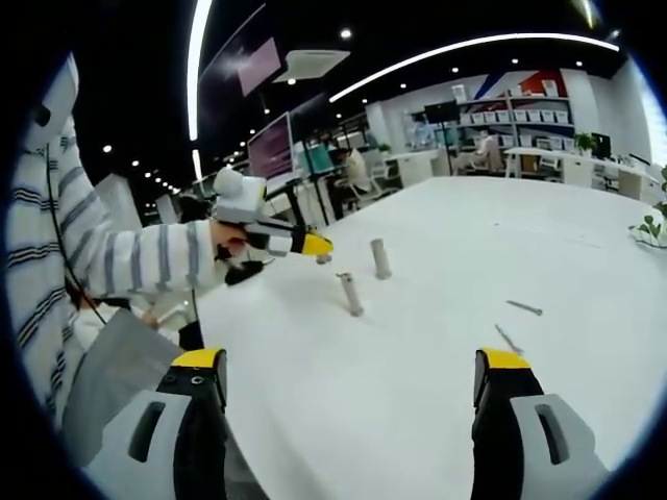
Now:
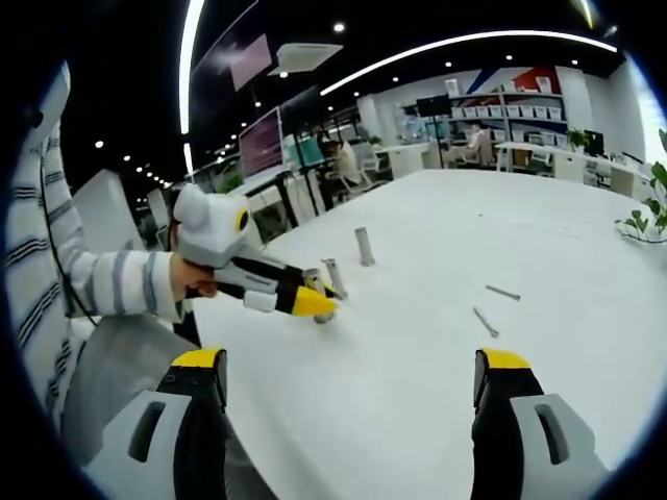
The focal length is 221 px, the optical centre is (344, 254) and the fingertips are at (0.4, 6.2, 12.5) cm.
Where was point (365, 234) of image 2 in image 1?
[381, 246]
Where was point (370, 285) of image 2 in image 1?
[386, 298]
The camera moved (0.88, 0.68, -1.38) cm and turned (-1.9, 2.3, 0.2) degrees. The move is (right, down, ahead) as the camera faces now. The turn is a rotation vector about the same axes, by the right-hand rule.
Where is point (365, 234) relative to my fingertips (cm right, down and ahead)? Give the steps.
In image 1: (381, 246)
Lens distortion: small
With the camera's turn undone = (381, 246) rotated by (1.9, -2.3, -0.2) degrees = (372, 239)
Disparity in x = 372 − 365 = 7 px, too small to triangulate
Estimated depth ≈ 36.1 cm
Right of the camera = (x − centre x) × depth / focal length = (365 − 344) × 36.1 / 221 = 3.4 cm
Down from the camera = (y − centre y) × depth / focal length = (234 − 254) × 36.1 / 221 = -3.3 cm
Offset = (right, down, depth) − fingertips = (3.4, -3.3, 36.1) − (0.4, 6.2, 12.5) = (3.0, -9.5, 23.6) cm
Would the fingertips close on that exact spot? no
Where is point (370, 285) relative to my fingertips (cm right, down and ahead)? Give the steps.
In image 1: (386, 298)
Lens distortion: small
With the camera's turn undone = (386, 298) rotated by (1.9, -2.3, -0.2) degrees = (377, 290)
Disparity in x = 377 − 370 = 7 px, too small to triangulate
Estimated depth ≈ 33.1 cm
Right of the camera = (x − centre x) × depth / focal length = (370 − 344) × 33.1 / 221 = 3.9 cm
Down from the camera = (y − centre y) × depth / focal length = (285 − 254) × 33.1 / 221 = 4.6 cm
Offset = (right, down, depth) − fingertips = (3.9, 4.6, 33.1) − (0.4, 6.2, 12.5) = (3.5, -1.6, 20.6) cm
Would the fingertips close on that exact spot? no
